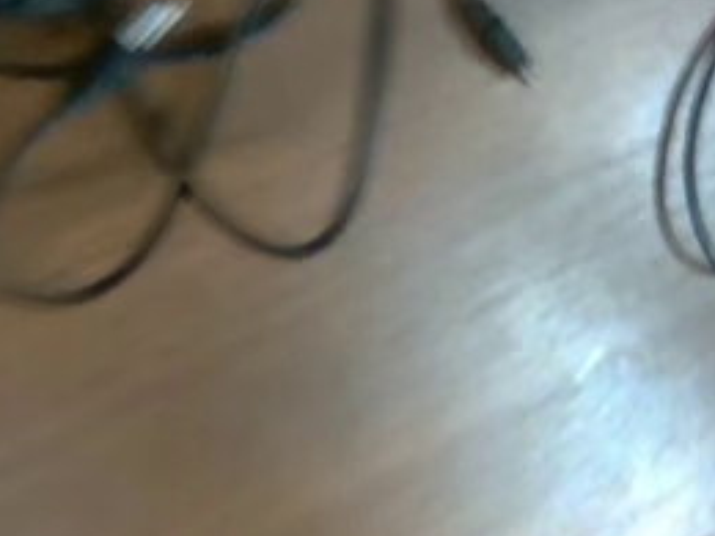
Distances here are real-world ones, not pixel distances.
line length the point at [61, 405] to the point at [83, 336]:
21 mm
the point at [672, 75] to the point at [177, 410] dist:
183 mm
measured distance the point at [592, 410] to the point at [389, 276]:
104 mm
